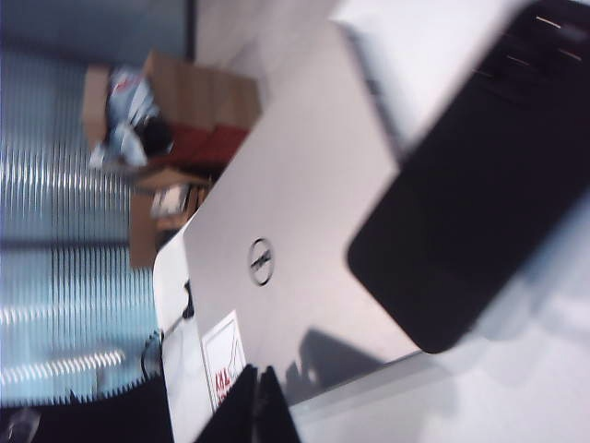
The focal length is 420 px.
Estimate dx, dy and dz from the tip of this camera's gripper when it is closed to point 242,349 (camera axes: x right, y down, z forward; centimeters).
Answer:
(-4.3, 8.0, 28.6)

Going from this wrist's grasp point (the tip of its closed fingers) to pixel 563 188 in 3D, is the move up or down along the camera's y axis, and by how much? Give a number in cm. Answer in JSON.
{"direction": "up", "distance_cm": 5.0}

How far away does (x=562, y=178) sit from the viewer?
17.4 cm

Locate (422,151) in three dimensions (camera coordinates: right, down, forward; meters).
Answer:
(0.064, -0.036, 0.219)

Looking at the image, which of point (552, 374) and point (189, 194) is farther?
point (189, 194)

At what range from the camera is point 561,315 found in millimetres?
184

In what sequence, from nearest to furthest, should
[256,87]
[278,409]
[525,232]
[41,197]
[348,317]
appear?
1. [278,409]
2. [525,232]
3. [348,317]
4. [256,87]
5. [41,197]

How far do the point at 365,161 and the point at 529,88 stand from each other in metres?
0.098

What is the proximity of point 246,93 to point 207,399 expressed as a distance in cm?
151.3

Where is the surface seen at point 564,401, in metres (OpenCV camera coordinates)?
(0.114, 0.078, 0.181)

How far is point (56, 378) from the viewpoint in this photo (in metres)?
1.985

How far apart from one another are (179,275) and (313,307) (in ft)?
1.106

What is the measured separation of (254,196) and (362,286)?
0.167 metres

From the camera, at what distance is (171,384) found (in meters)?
0.600

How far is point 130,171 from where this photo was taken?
207.5 cm

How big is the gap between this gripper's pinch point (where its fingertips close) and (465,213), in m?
0.141

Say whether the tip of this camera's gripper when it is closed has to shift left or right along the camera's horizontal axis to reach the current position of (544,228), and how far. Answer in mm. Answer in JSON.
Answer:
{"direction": "right", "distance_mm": 110}

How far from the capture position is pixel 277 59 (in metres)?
1.725

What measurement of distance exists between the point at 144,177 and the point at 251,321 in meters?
1.897

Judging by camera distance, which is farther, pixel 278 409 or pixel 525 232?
pixel 525 232

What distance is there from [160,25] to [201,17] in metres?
0.238

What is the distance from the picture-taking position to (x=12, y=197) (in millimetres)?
2009

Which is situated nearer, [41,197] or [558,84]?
[558,84]

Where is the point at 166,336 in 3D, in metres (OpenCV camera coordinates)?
(-0.198, 0.172, 0.622)

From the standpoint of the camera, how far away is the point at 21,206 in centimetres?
202.4

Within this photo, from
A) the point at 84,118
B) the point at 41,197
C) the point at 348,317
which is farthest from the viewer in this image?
the point at 41,197

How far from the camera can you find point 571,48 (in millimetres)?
177
